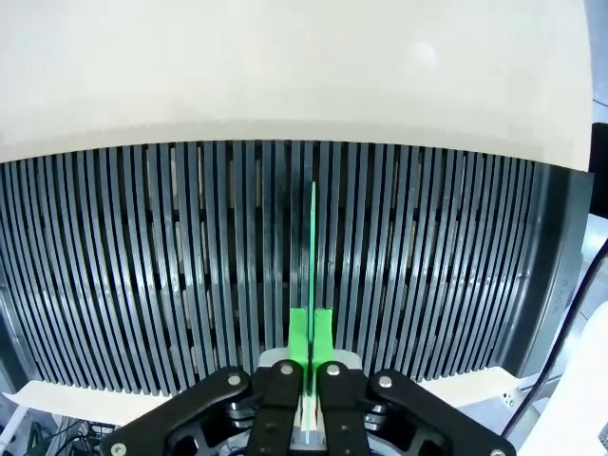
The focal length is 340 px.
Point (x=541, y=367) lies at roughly 23.3 cm from the camera.
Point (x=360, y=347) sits 22.5 cm from the camera.
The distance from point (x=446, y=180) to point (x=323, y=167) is 7.8 cm.
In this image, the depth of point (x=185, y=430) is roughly 7.9 cm.
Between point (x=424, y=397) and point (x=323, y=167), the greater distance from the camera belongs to point (x=323, y=167).
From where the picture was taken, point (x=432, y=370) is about 24.2 cm away.
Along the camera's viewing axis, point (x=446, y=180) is 19.6 cm out.
